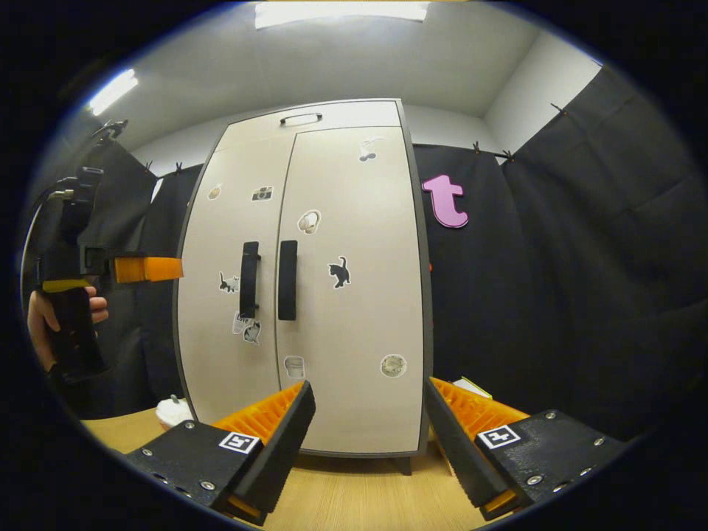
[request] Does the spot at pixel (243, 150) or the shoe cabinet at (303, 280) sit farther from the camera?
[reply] The spot at pixel (243, 150) is more distant.
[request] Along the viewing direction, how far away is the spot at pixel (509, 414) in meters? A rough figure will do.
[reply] It's about 0.07 m away.
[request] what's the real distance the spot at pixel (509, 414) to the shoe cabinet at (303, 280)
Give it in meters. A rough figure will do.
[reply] Estimated: 0.37 m.
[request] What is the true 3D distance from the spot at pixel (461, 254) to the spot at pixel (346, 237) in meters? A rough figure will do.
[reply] It comes to 0.60 m.
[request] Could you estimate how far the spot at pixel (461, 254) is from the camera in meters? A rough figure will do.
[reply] About 0.83 m from the camera.
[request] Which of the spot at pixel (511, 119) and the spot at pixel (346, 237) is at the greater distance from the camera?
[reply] It would be the spot at pixel (511, 119).
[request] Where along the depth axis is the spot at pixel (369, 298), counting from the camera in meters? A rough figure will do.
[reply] Approximately 0.38 m.
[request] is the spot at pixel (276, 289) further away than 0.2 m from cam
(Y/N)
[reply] Y.
